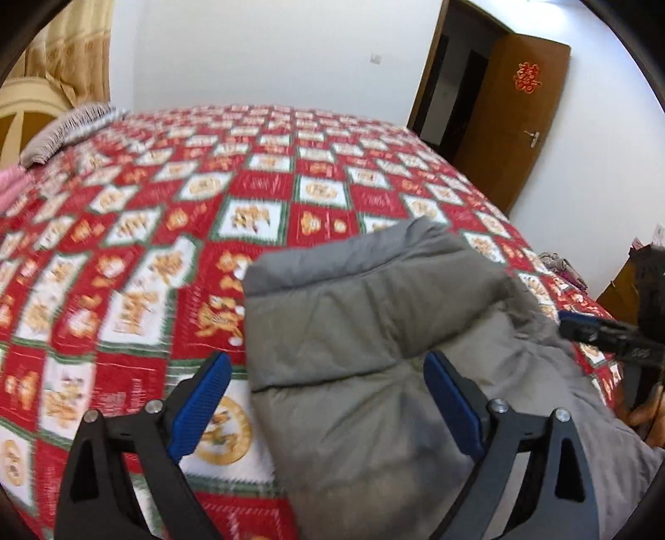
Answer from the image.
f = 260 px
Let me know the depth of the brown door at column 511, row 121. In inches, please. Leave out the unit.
56.9

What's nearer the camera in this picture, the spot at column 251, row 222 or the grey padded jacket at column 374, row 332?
grey padded jacket at column 374, row 332

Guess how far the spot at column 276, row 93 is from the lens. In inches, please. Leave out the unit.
60.6

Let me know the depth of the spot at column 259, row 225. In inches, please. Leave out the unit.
11.9

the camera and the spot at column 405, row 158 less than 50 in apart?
yes

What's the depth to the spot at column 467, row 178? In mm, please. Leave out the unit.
2185

